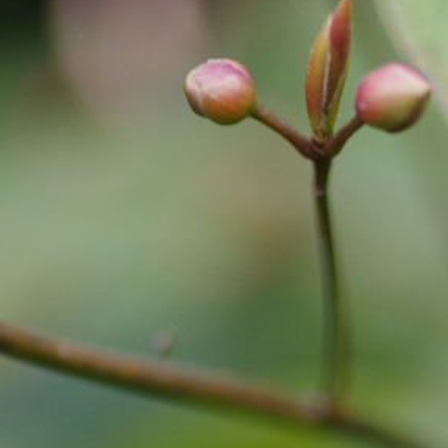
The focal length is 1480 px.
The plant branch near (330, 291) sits 11.2 cm from the camera.
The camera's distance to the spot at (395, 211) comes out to 21.6 cm.
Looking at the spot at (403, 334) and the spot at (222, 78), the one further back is the spot at (403, 334).
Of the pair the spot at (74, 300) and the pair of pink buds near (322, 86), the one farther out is the spot at (74, 300).
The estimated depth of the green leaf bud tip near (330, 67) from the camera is 9.6 cm.
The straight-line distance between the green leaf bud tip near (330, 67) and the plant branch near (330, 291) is 2.3 cm.
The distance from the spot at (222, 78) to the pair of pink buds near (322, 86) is 0.7 cm.
